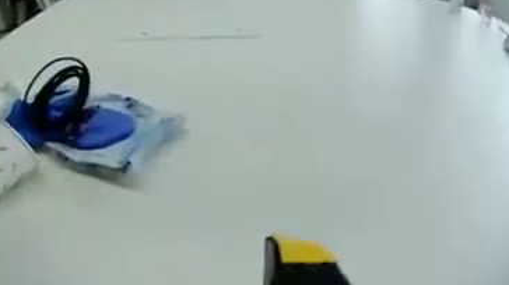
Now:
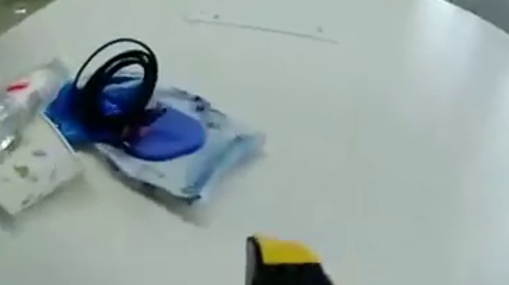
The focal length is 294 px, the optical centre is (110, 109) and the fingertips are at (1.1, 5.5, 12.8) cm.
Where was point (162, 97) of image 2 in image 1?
[99, 102]
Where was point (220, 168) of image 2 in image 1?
[146, 143]
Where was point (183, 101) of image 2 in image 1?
[117, 102]
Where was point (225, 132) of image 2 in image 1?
[152, 119]
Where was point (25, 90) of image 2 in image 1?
out of view
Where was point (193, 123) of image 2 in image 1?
[125, 117]
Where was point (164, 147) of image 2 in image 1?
[101, 137]
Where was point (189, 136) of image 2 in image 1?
[121, 126]
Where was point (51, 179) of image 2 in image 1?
[13, 170]
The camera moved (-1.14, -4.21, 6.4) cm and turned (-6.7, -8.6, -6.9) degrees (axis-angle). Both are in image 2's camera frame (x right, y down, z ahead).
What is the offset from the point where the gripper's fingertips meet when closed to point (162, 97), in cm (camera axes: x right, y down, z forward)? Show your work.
In image 1: (99, 102)
Lens distortion: small
Without the rotation = (99, 102) rotated by (6.7, 8.6, 6.9) degrees = (146, 69)
Parallax in y = 69 - 97 = -28 px
Pixels from centre = 69 - 109 = -40 px
Depth = (focal length * move down - pixels from centre * move ahead) / parallax = (294 * (-4.21) - (-40) * 6.4) / (-28) = (-1237.74 - (-256)) / (-28) = -981.74 / (-28) = 35.1 cm
Right of the camera: about 6.3 cm
Down from the camera: about -1.6 cm
From the fingertips = (right, down, depth) - fingertips = (6.3, -1.6, 35.1) - (1.1, 5.5, 12.8) = (5.2, -7.1, 22.3) cm
Would the fingertips close on that exact spot? no
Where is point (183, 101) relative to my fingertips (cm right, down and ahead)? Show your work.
In image 1: (117, 102)
Lens distortion: small
Without the rotation = (117, 102) rotated by (6.7, 8.6, 6.9) degrees = (165, 71)
Parallax in y = 71 - 101 = -30 px
Pixels from centre = 71 - 109 = -38 px
Depth = (focal length * move down - pixels from centre * move ahead) / parallax = (294 * (-4.21) - (-38) * 6.4) / (-30) = (-1237.74 - (-243.2)) / (-30) = -994.54 / (-30) = 33.2 cm
Right of the camera: about 8.4 cm
Down from the camera: about -1.0 cm
From the fingertips = (right, down, depth) - fingertips = (8.4, -1.0, 33.2) - (1.1, 5.5, 12.8) = (7.3, -6.5, 20.4) cm
Would the fingertips close on that exact spot? no
